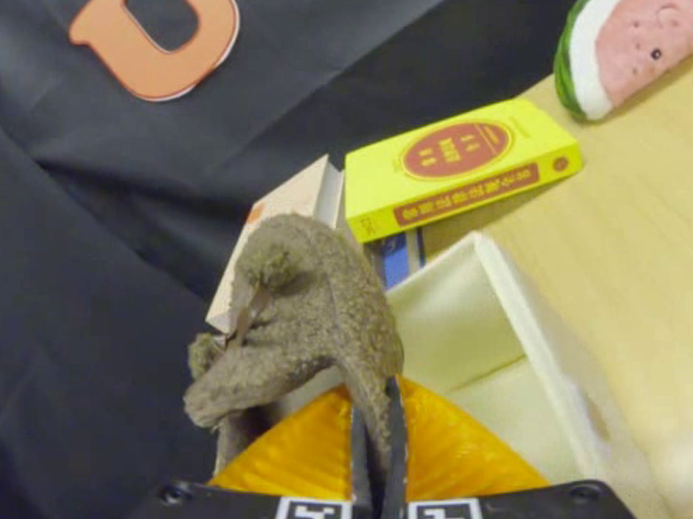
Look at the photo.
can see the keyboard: NO
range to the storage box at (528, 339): 182 mm
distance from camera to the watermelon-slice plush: 375 mm
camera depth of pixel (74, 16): 667 mm
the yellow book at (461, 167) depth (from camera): 472 mm
